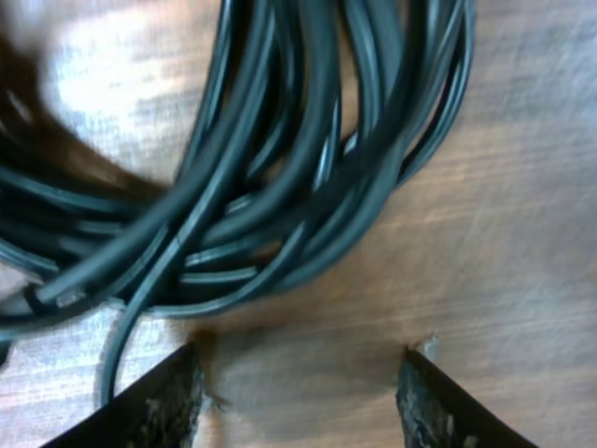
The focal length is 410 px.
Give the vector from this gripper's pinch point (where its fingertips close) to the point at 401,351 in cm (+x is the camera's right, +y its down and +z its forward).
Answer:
(2.4, -0.4, 0.0)

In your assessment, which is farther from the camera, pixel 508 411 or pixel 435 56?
pixel 508 411

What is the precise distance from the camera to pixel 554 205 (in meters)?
0.080

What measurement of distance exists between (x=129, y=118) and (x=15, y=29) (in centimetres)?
2.2

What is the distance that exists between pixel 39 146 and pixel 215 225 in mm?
36

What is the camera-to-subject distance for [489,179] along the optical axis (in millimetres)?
78

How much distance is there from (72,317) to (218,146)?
48mm

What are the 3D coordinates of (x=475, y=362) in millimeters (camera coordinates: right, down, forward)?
(43, 34, 97)

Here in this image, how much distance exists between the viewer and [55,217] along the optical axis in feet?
0.244

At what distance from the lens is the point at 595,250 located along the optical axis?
0.085 meters

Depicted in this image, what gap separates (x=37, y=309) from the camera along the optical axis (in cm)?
8.4

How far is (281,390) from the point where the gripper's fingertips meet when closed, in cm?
1.0

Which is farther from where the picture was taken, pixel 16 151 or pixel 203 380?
pixel 203 380

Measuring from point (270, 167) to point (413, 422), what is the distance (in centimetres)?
5.9

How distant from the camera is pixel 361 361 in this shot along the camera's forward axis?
9.7 centimetres

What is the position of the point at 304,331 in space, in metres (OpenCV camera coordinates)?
(0.001, 0.025, 0.093)

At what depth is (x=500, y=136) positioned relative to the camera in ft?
0.243

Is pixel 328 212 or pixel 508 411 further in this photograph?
pixel 508 411

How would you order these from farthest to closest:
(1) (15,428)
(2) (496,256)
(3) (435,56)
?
(1) (15,428) → (2) (496,256) → (3) (435,56)

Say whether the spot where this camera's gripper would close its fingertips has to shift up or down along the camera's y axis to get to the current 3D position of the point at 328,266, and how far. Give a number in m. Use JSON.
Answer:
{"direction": "up", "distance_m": 0.026}

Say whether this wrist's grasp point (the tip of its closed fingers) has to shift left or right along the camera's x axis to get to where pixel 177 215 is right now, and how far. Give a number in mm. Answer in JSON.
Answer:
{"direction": "left", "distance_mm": 22}

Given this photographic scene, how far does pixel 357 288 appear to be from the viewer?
88mm

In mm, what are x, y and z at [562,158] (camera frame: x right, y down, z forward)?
(51, -13, 76)

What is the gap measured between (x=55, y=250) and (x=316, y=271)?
4.9cm

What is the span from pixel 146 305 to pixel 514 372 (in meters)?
0.089

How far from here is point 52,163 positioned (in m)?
0.076

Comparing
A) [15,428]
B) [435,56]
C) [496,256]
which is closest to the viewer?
[435,56]
